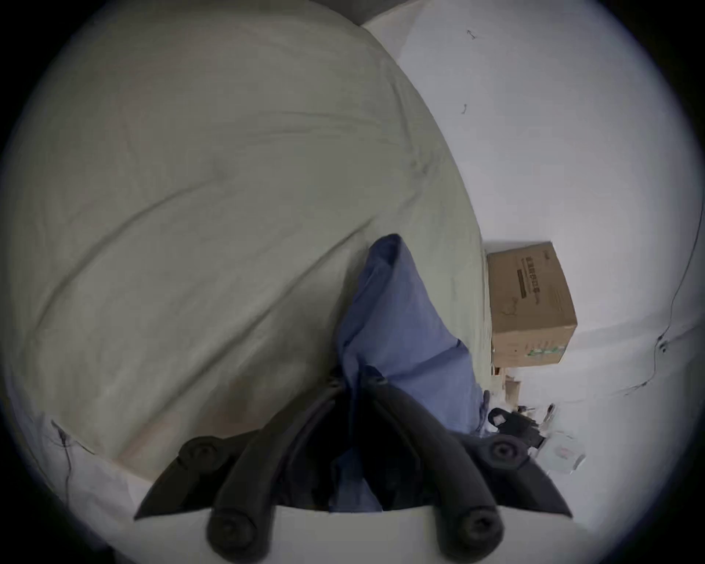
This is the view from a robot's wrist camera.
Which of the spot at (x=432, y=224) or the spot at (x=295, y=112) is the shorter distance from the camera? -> spot at (x=295, y=112)
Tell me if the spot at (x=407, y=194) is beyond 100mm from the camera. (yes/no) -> yes
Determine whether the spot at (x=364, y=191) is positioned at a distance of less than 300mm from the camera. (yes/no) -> yes
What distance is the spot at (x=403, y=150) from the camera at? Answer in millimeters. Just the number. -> 243
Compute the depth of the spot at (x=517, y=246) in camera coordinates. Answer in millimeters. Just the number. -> 1084
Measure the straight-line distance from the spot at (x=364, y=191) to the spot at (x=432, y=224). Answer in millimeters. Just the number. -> 161
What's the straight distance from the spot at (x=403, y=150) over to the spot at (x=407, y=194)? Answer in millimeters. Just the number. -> 84
